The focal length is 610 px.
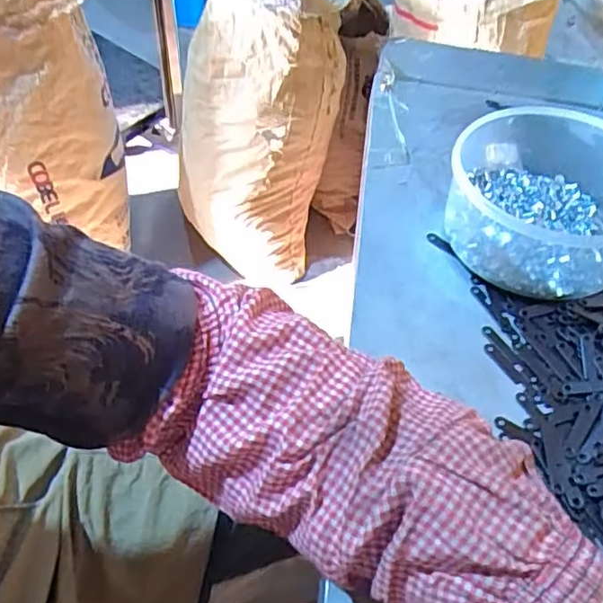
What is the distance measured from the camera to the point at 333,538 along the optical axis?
285 millimetres

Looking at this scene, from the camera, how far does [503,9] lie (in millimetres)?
1143

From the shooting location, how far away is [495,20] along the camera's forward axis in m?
1.161

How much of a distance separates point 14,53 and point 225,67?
34.5 cm

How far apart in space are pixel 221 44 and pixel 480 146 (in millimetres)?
732

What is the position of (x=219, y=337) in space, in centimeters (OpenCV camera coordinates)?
(-4.3, 1.9, 32.1)

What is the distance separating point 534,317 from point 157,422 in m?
0.277

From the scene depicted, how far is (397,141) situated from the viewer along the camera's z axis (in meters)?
0.546

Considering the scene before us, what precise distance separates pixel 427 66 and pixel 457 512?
1.521ft

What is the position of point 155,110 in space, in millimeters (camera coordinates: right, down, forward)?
(-400, -522, 1690)

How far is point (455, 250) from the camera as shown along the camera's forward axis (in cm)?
47.0

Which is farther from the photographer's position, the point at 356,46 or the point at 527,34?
the point at 356,46

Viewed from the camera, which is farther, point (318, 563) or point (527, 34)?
point (527, 34)

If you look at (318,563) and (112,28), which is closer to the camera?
(318,563)

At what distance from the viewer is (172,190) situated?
166.5cm

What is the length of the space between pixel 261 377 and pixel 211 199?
108.2cm

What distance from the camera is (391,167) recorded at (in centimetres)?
53.0

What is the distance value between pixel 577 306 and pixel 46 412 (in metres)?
0.353

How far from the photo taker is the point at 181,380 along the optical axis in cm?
30.1

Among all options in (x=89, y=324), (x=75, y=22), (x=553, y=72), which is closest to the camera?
(x=89, y=324)

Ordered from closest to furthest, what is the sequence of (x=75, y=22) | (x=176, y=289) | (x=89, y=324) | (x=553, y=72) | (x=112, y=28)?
(x=89, y=324), (x=176, y=289), (x=553, y=72), (x=75, y=22), (x=112, y=28)

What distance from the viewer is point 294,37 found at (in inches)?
42.03

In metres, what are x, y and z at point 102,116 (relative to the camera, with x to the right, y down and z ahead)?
(-0.380, -0.353, 1.184)
